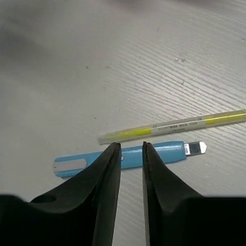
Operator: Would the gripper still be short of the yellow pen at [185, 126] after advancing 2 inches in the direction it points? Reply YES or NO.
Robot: YES.
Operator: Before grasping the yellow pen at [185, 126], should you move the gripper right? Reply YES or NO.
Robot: YES.
